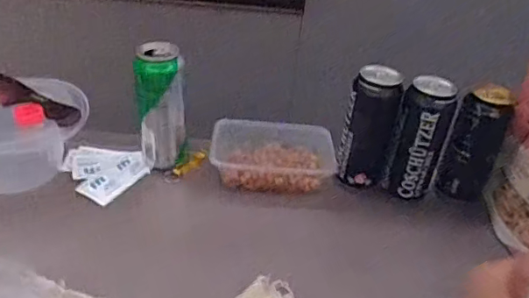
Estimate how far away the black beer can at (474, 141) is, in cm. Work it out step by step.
Opposite edges: (495, 84), (455, 198)
True span ≈ 16.2 cm
Span in the image = √((495 - 455)² + (198 - 84)²) = 121 px
Focal length ≈ 510 px
Distance = focal length · true span / span in the image = 510 · 16.2 / 121 = 68.3 cm
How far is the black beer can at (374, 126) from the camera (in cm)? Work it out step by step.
Opposite edges: (383, 65), (353, 185)
True span ≈ 16.7 cm
Span in the image = √((383 - 353)² + (185 - 65)²) = 124 px
Distance = focal length · true span / span in the image = 510 · 16.7 / 124 = 68.7 cm
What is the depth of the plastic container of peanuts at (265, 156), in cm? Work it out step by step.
Opposite edges: (208, 153), (337, 164)
True span ≈ 18.0 cm
Span in the image = √((337 - 208)² + (164 - 153)²) = 129 px
Distance = focal length · true span / span in the image = 510 · 18.0 / 129 = 71.2 cm
